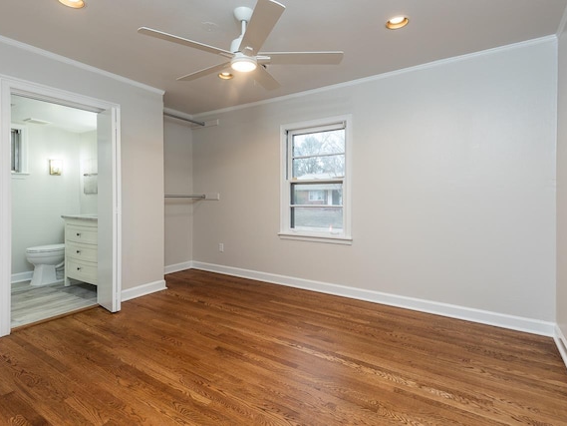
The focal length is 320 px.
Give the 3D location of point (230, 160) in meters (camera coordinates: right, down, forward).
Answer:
(-0.80, -0.79, 4.83)

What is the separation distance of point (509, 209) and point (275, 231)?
2608 millimetres

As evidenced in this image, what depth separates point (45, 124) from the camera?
15.3ft

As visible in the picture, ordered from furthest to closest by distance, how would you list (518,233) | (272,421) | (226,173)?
(226,173), (518,233), (272,421)

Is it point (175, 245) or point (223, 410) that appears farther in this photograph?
point (175, 245)

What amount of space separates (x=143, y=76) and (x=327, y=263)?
3.03 metres

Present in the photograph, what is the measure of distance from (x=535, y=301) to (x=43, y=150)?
6301 millimetres

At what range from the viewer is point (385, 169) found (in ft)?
11.8

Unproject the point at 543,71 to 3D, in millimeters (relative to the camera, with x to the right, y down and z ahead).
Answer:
(2212, -1206, 2828)

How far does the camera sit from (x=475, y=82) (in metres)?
3.09

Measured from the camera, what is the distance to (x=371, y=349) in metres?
2.56

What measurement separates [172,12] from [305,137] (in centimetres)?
227

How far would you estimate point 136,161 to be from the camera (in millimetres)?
3733

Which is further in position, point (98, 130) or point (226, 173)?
point (226, 173)

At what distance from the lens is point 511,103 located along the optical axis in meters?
2.95

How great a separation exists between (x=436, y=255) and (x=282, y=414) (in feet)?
7.56

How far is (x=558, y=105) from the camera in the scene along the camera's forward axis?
8.94 ft

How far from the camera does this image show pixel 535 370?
2.28 metres

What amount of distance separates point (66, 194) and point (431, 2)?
5322 mm

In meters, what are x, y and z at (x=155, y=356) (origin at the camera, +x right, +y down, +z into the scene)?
(-0.96, 1.08, 2.39)

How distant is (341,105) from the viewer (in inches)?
152

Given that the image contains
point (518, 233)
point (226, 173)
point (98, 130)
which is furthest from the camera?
point (226, 173)
